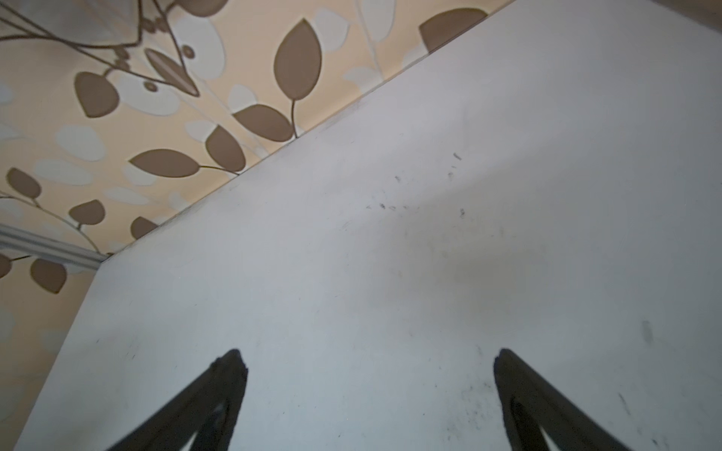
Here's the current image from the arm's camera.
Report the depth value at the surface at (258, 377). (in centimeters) 27.7 cm
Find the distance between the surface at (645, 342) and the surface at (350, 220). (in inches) 10.2 in
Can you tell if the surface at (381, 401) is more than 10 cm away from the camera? yes
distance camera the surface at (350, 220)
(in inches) 12.4 in
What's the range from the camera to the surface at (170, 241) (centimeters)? 52.7 cm
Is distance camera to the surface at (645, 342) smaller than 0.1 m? no
